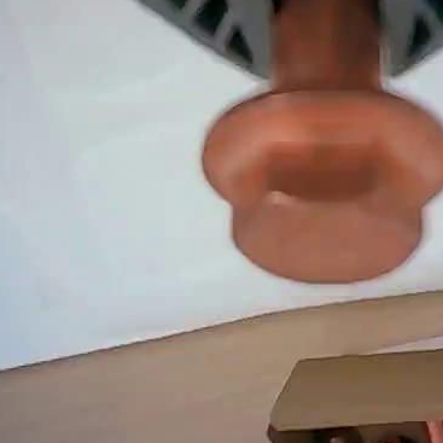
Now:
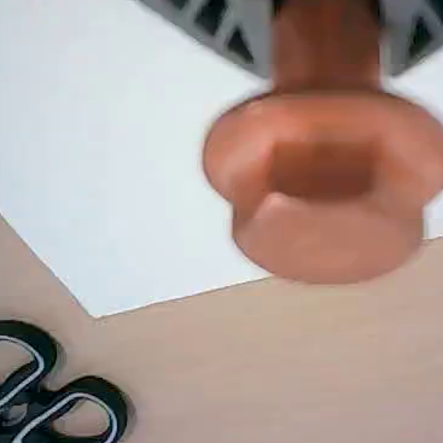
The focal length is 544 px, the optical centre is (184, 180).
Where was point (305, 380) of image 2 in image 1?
[409, 342]
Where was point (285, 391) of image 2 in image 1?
[388, 345]
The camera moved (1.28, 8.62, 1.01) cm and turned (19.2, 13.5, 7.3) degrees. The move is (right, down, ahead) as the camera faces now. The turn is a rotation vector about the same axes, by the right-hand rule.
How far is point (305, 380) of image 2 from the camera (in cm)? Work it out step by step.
Match in image 1: (409, 342)
Lens distortion: small
With the camera's turn undone = (409, 342) rotated by (-19.2, -13.5, -7.3) degrees = (325, 522)
Disparity in y = 522 - 380 = 142 px
Pixels from centre = 522 - 180 = 342 px
Depth = (focal length * move down - pixels from centre * move ahead) / disparity = (544 * 8.62 - 342 * 1.01) / 142 = (4689.28 - 345.42) / 142 = 4343.86 / 142 = 30.6 cm
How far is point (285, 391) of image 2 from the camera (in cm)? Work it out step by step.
Match in image 1: (388, 345)
Lens distortion: small
With the camera's turn undone = (388, 345) rotated by (-19.2, -13.5, -7.3) degrees = (305, 531)
Disparity in y = 531 - 391 = 140 px
Pixels from centre = 531 - 180 = 351 px
Depth = (focal length * move down - pixels from centre * move ahead) / disparity = (544 * 8.62 - 351 * 1.01) / 140 = (4689.28 - 354.51) / 140 = 4334.77 / 140 = 31.0 cm
